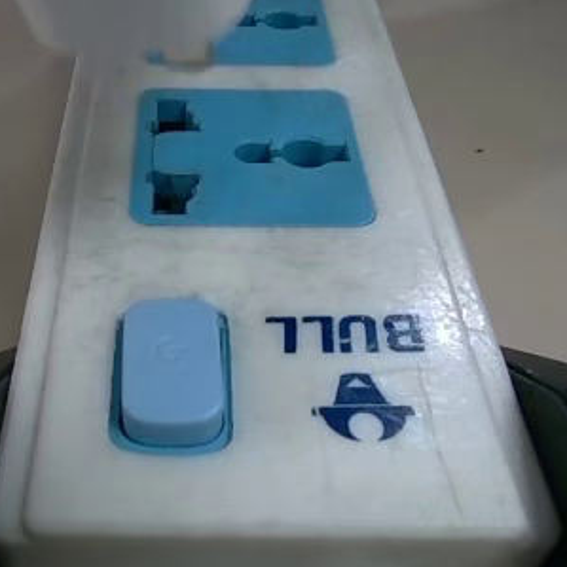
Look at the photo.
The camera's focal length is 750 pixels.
**Would the light-blue switch go between two walls 2.2 cm apart? (Y/N)**
Y.

